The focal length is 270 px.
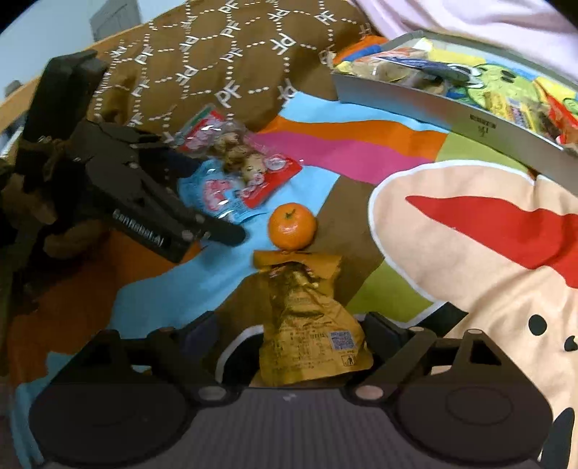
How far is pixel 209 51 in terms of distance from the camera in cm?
29.0

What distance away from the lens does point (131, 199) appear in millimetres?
127

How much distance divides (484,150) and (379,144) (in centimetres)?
9.2

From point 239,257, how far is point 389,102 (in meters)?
0.20

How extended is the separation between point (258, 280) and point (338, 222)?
0.244ft

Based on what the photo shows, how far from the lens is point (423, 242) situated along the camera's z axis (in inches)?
6.65

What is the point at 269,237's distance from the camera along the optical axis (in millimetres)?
198

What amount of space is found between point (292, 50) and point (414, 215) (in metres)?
0.26

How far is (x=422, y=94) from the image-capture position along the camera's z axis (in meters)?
0.18

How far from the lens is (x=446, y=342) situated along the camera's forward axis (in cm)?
7.9

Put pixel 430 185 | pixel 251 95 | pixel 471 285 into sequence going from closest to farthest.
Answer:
pixel 471 285 → pixel 430 185 → pixel 251 95

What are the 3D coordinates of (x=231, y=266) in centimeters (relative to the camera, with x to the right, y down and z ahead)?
(-4.4, 1.2, 19.4)

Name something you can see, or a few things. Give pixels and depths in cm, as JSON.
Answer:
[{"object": "small round orange mandarin", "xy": [292, 226], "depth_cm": 18.7}, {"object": "crinkled gold foil pouch", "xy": [311, 339], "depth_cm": 12.8}]

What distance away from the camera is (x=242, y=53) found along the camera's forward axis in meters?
0.27

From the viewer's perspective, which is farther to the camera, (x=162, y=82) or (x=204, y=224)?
(x=162, y=82)

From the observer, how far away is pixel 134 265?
0.614 feet

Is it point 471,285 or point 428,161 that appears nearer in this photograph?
point 471,285

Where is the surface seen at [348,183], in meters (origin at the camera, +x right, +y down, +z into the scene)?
(0.045, -0.053, 0.202)
